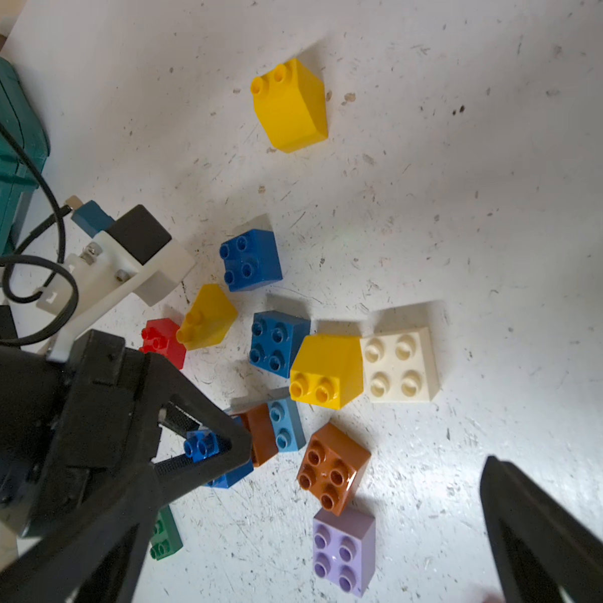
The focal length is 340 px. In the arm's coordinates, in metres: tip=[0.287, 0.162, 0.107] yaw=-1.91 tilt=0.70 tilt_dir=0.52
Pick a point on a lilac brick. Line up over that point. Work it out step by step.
Lilac brick: pixel (343, 543)
Where the gripper would land: (405, 402)
Offset right in the picture ~ -0.032 m
Offset up in the picture ~ -0.079 m
Picture right, in the arm's axes = (cos(yaw), sin(yaw)) = (cos(-1.91), sin(-1.91)) = (-0.333, -0.943)
Picture up, in the arm's axes = (-sin(yaw), cos(yaw)) = (0.943, -0.333)
Move = offset right * picture right + offset up * picture up = -0.032 * (-0.333, -0.943) + (-0.079) * (0.943, -0.333) = (-0.064, 0.056) m
Goal = tip + move = (0.287, 0.162) + (-0.064, 0.056) = (0.223, 0.218) m
Distance to move = sqrt((-0.064)**2 + 0.056**2) = 0.085 m
Lined up before the move (within 0.02 m)? 0.085 >= 0.02, so no
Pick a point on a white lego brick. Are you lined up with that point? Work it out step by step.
White lego brick: pixel (397, 355)
Where the gripper would land: (405, 402)
Offset right in the picture ~ -0.004 m
Offset up in the picture ~ 0.022 m
Picture right, in the arm's axes = (cos(yaw), sin(yaw)) = (cos(-1.91), sin(-1.91)) = (-0.333, -0.943)
Picture up, in the arm's axes = (-sin(yaw), cos(yaw)) = (0.943, -0.333)
Move = offset right * picture right + offset up * picture up = -0.004 * (-0.333, -0.943) + 0.022 * (0.943, -0.333) = (0.022, -0.004) m
Goal = tip + move = (0.287, 0.162) + (0.022, -0.004) = (0.309, 0.158) m
Distance to move = sqrt(0.022**2 + (-0.004)**2) = 0.022 m
Lined up (within 0.02 m)? 0.022 >= 0.02, so no
